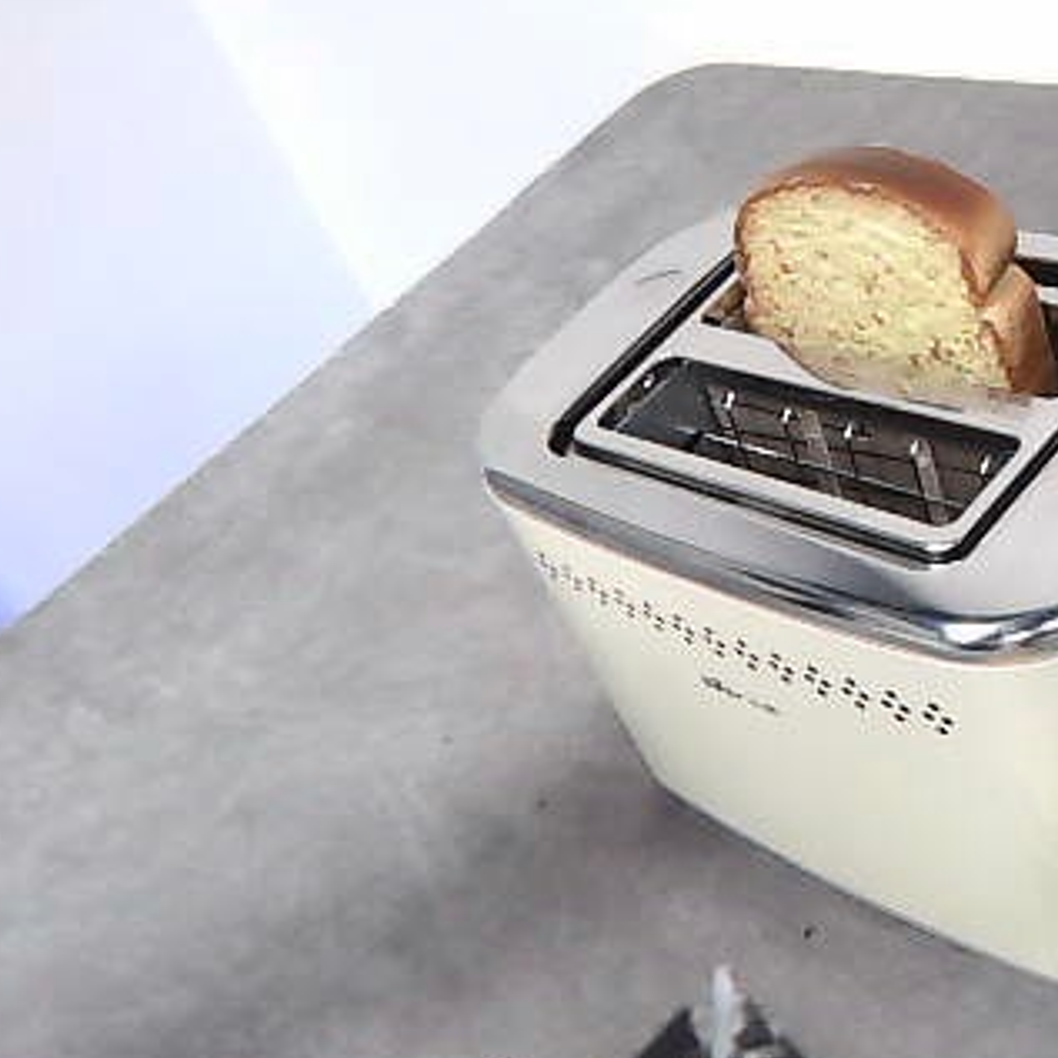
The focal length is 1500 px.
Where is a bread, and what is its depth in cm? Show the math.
Location: (876, 251)
Opposite edges: (894, 151), (894, 388)
Span in the image = 388 - 151 = 237 px
Physical span ≈ 6.5 cm
Depth = focal length × physical span / span in the image = 1500 × 6.5 / 237 = 41.1 cm
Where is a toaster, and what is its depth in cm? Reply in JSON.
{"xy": [996, 659], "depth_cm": 36.3}
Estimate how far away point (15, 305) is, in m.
1.288
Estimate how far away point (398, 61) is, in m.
1.205
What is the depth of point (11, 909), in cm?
69.1
